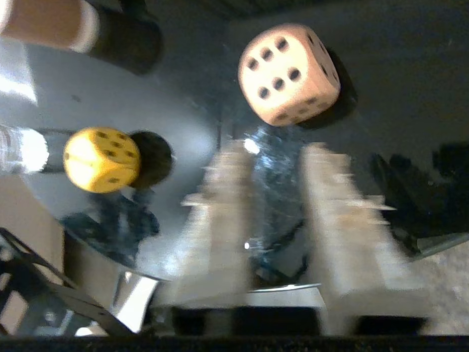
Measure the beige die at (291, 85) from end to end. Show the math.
Physical size: about 6.2 cm
Edges: (264, 32), (309, 118)
Apparent size = sqrt((309 - 264)^2 + (118 - 32)^2) = 97 px
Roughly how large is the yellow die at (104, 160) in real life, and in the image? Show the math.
Physical size: about 7.1 cm
Edges: (63, 160), (139, 160)
Apparent size = 139 - 63 = 76 px
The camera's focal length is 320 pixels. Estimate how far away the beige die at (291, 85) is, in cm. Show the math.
Distance = focal length * physical size / apparent size = 320 * 6.2 / 97 = 20.5 cm
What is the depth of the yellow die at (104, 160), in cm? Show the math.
Distance = focal length * physical size / apparent size = 320 * 7.1 / 76 = 29.9 cm
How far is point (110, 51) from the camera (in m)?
0.36
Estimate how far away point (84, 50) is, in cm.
37.7
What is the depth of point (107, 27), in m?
0.37
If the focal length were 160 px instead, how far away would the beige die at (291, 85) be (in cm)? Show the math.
Distance = focal length * physical size / apparent size = 160 * 6.2 / 97 = 10.2 cm
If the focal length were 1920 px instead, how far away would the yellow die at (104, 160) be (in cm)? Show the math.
Distance = focal length * physical size / apparent size = 1920 * 7.1 / 76 = 179.4 cm
